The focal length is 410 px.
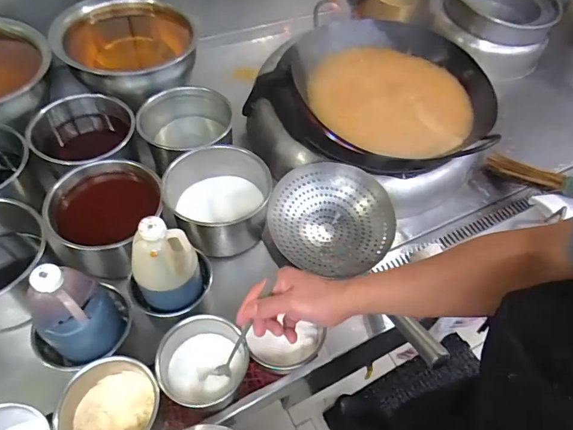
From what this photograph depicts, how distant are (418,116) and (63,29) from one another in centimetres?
75.5

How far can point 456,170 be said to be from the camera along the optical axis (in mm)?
911

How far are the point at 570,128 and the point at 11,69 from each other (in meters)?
1.46

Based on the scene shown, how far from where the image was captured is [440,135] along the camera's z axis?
85.7 centimetres

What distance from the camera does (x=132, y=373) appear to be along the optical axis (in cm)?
57.8

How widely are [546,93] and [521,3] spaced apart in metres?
0.28

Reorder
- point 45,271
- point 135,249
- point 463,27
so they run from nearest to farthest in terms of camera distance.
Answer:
1. point 45,271
2. point 135,249
3. point 463,27

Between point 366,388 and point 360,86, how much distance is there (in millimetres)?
1024

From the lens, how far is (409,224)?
907 millimetres

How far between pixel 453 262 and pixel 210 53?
100.9 centimetres

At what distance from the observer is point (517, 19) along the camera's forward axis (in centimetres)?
124.9

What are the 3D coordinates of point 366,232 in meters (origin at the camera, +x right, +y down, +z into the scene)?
(0.160, 0.035, 0.817)

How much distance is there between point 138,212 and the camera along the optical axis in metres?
0.80

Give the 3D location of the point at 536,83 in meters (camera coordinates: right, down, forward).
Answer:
(0.753, -0.396, 1.233)

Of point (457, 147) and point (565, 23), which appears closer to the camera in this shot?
point (457, 147)

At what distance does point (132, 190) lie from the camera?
2.570 ft

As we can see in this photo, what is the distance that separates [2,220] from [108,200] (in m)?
0.17

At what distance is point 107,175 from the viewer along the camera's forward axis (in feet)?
2.35

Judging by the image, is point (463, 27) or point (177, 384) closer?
point (177, 384)

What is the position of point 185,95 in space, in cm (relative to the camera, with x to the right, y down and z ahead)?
(-20.8, -24.5, 85.0)

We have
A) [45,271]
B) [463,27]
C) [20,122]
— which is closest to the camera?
[45,271]

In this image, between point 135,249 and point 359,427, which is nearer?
point 135,249

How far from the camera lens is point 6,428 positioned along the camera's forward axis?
0.54 metres
